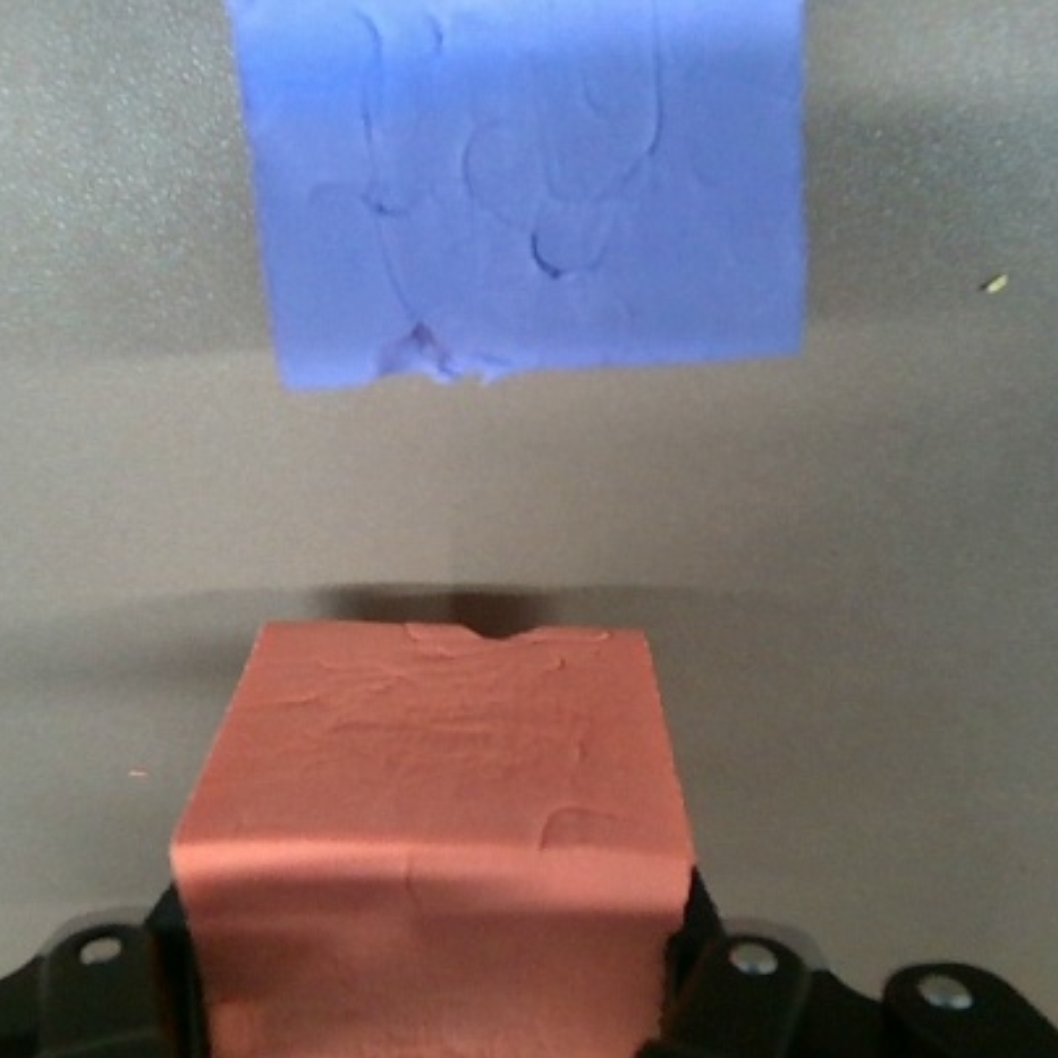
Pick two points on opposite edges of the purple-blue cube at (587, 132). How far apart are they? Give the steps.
True size ≈ 6.0 cm
Endpoints: (244, 132), (802, 132)
Size in the image = 802 - 244 = 558 px
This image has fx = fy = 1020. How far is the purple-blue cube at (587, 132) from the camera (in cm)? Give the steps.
Depth = focal length * true size / size in the image = 1020 * 6.0 / 558 = 11.0 cm
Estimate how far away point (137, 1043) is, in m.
0.09
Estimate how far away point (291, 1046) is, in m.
0.13
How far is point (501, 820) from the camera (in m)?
0.12
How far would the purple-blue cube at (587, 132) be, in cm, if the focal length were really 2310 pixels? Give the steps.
Depth = focal length * true size / size in the image = 2310 * 6.0 / 558 = 24.8 cm
